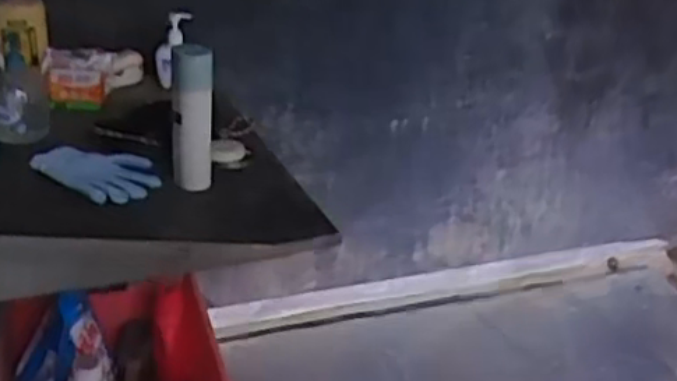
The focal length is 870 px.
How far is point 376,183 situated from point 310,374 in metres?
0.40

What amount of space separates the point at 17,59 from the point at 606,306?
1350 millimetres

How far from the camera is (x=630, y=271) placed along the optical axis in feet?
6.83

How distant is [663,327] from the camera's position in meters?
1.90

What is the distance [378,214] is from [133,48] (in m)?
0.62

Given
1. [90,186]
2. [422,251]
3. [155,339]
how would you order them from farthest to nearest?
[422,251] > [155,339] > [90,186]

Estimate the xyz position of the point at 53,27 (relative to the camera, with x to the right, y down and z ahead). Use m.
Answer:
(-0.518, -0.297, 1.583)

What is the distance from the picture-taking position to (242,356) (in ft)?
5.68

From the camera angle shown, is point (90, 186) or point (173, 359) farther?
point (173, 359)

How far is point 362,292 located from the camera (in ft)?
6.45

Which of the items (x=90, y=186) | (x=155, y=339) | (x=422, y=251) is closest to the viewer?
(x=90, y=186)

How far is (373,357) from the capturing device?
1768mm

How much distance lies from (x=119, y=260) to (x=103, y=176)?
0.20 metres

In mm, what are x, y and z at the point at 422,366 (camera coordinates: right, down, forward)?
(168, 351, 1754)

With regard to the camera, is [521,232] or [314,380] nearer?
[314,380]

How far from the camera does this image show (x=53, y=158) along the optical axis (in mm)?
1212

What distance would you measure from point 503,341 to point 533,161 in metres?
0.40

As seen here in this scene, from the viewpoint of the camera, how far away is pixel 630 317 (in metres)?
1.93

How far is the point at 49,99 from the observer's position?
55.36 inches

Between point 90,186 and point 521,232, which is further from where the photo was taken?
point 521,232

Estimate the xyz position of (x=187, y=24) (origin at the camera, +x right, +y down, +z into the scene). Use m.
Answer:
(-0.267, -0.294, 1.535)

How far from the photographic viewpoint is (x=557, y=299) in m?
2.00

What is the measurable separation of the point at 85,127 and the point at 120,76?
0.24m
